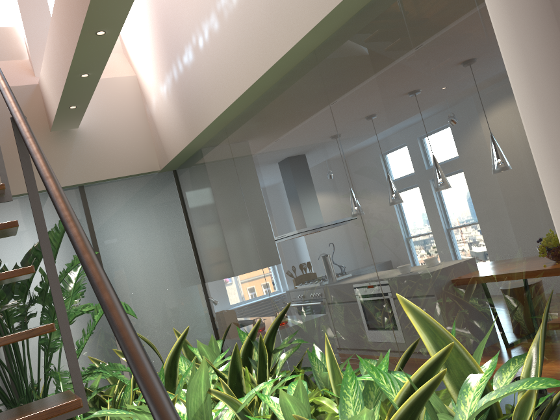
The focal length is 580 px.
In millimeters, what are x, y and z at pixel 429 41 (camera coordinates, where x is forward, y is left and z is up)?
(2116, -550, 623)

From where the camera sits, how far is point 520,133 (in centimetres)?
186

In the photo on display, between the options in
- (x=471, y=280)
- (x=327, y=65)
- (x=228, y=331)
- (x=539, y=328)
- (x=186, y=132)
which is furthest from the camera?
(x=228, y=331)

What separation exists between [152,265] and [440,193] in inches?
116

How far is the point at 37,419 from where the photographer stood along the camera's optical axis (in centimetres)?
119

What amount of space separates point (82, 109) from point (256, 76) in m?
1.66

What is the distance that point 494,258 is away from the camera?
2.06m

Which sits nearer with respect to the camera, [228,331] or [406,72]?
[406,72]

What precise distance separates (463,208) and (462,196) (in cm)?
5

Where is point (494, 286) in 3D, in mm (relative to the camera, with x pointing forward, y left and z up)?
(2084, -773, -277)

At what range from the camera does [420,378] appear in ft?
4.98

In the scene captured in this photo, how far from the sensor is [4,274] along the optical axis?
1.57 metres

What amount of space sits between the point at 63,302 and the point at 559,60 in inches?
44.7

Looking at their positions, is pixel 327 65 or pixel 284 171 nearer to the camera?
pixel 327 65

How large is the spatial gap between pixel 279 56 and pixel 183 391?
2021 millimetres

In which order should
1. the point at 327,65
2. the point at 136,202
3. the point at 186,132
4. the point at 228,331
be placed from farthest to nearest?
the point at 136,202 > the point at 228,331 > the point at 186,132 > the point at 327,65

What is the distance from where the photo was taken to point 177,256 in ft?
15.5

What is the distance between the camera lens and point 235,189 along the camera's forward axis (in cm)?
386

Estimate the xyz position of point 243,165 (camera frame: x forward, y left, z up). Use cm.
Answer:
(368, 23, 29)

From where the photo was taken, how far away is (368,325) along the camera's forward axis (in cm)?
282

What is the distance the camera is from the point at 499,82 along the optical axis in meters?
1.89

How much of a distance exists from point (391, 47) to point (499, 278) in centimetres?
99

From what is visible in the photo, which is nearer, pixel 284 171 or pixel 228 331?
pixel 284 171
